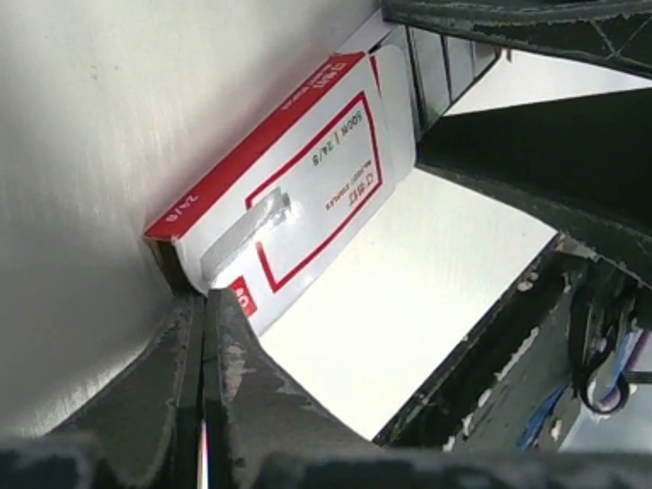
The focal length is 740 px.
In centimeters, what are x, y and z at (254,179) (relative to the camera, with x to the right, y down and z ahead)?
(-1.5, -1.3, 14.5)

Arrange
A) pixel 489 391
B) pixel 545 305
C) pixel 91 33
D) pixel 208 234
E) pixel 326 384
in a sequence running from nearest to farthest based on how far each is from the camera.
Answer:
pixel 91 33 → pixel 208 234 → pixel 326 384 → pixel 489 391 → pixel 545 305

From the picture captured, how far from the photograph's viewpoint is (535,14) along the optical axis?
0.151 metres

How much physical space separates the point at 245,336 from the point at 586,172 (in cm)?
10.3

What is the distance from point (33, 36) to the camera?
10.5cm

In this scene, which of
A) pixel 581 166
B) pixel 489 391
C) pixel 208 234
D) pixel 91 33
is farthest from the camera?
pixel 489 391

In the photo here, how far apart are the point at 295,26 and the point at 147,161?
0.050 metres

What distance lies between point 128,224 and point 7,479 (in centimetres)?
10.3

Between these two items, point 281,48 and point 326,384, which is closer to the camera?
point 281,48

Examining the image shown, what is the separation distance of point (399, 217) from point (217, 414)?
14.7 cm

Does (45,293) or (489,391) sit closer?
(45,293)

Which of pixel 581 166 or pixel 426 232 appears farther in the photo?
pixel 426 232

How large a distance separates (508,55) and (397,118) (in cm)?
9.3

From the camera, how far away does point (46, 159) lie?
0.368ft

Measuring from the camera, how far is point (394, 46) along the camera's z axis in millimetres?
180

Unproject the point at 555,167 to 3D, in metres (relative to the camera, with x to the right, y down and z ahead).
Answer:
(0.053, -0.018, 0.183)

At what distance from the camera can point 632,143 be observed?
0.186 metres

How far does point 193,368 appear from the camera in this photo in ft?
0.323

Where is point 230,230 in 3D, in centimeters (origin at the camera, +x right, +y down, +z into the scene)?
(-1.9, -0.3, 14.3)

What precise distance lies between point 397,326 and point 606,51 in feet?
0.391

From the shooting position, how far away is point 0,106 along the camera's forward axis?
0.336ft

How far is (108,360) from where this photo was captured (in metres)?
0.135

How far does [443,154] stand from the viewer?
0.194 m
